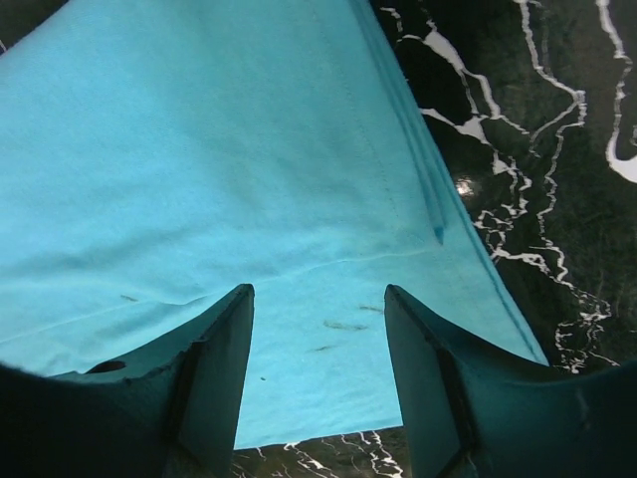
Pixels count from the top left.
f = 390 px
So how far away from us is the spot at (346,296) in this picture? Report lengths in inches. 8.1 in
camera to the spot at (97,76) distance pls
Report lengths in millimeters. 152 mm
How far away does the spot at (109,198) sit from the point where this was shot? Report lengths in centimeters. 18.6 cm
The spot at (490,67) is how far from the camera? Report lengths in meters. 0.133 m
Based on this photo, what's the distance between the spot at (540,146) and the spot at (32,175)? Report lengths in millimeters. 224 mm
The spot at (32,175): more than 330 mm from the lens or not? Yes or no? no
